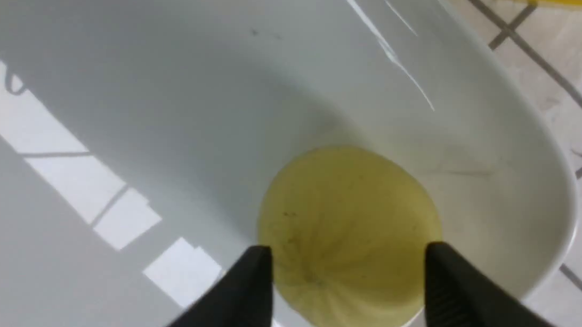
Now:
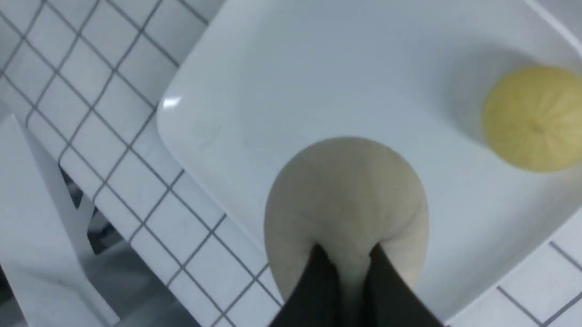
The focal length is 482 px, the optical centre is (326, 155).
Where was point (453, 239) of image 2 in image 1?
out of view
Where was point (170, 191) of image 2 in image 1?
out of view
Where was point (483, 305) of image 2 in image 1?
out of view
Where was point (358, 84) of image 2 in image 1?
[85, 110]
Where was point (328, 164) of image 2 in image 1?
moved
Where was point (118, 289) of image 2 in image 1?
out of view
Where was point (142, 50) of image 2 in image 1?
out of view
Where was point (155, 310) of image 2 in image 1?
out of view
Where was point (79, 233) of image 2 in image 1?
out of view
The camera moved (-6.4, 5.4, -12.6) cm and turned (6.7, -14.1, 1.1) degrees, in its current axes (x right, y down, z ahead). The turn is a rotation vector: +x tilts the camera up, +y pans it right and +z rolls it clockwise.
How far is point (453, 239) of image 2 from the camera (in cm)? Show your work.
Same point in image 1: out of view, so can't triangulate
Depth ≈ 30.0 cm
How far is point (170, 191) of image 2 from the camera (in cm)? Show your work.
Same point in image 1: out of view, so can't triangulate
Depth ≈ 38.6 cm
